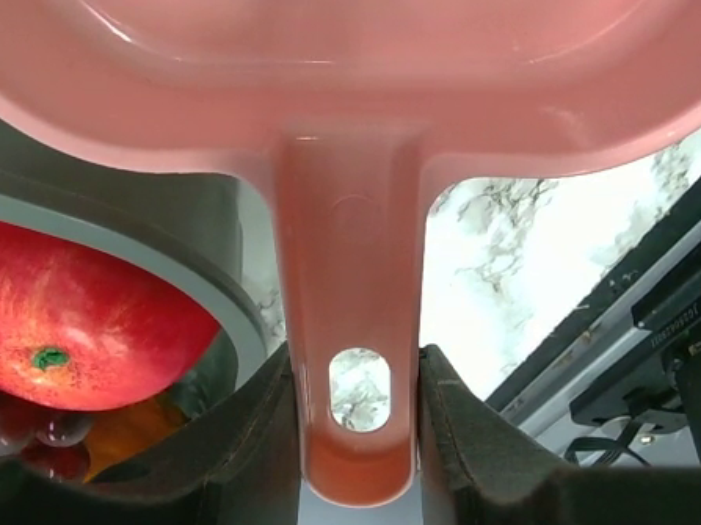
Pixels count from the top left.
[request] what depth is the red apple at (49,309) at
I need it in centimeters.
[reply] 14.8
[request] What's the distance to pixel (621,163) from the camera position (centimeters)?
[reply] 9.5
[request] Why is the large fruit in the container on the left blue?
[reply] The large fruit on the left isn't blue; it's red.
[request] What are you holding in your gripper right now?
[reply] I'm holding a pink object by its handle, which has a hole near the end.
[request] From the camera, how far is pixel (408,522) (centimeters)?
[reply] 47.6
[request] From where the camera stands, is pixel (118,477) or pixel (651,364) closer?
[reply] pixel (118,477)
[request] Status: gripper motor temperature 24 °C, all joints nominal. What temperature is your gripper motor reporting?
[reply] My gripper motor is reporting 24 °C.
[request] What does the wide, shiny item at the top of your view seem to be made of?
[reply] It seems to be made of smooth, glossy plastic.
